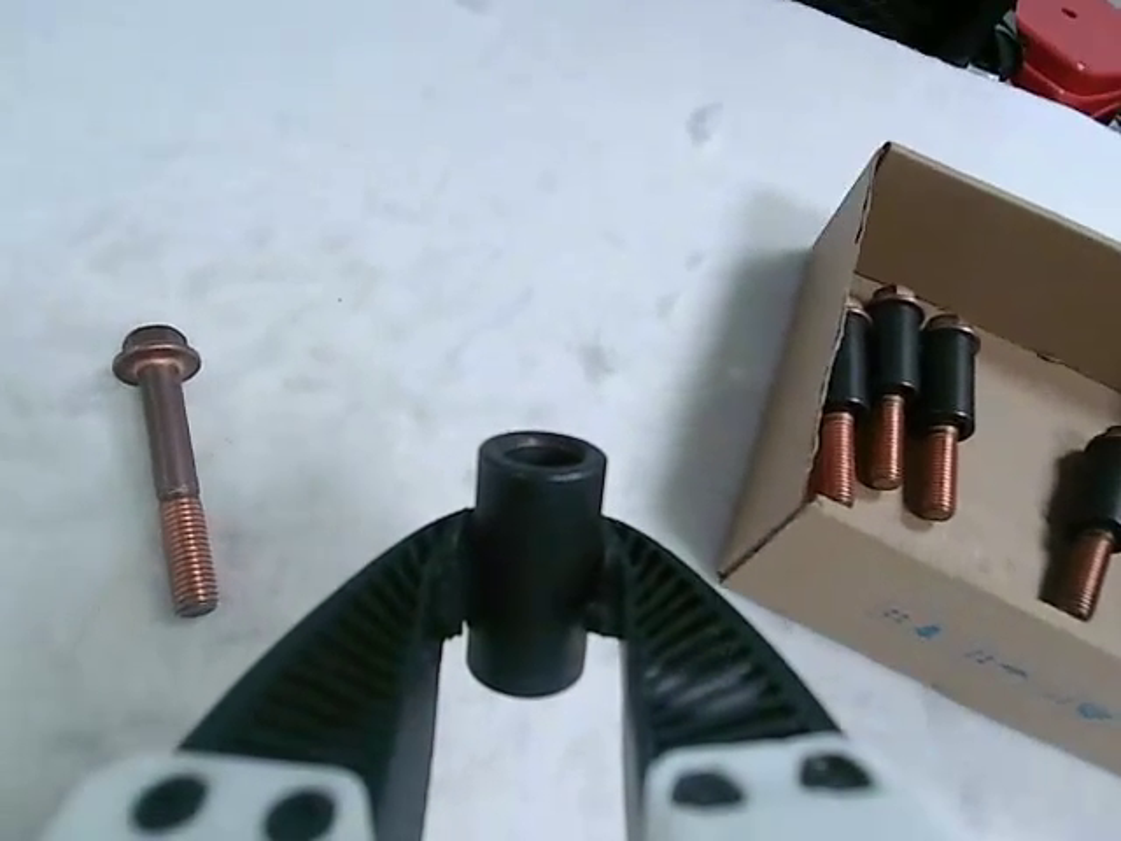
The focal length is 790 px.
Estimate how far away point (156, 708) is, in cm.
17.3
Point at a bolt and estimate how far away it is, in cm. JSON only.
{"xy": [167, 465], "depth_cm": 19.2}
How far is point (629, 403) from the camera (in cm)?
24.2
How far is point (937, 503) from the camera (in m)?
0.22
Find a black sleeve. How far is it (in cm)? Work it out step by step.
Position in the image: (542, 515)
Edges: (469, 563), (600, 566)
Apparent span = sqrt((600 - 469)**2 + (566 - 563)**2) = 131 px
Real span ~ 2.0 cm
Depth = focal length * real span / apparent span = 790 * 2.0 / 131 = 12.1 cm
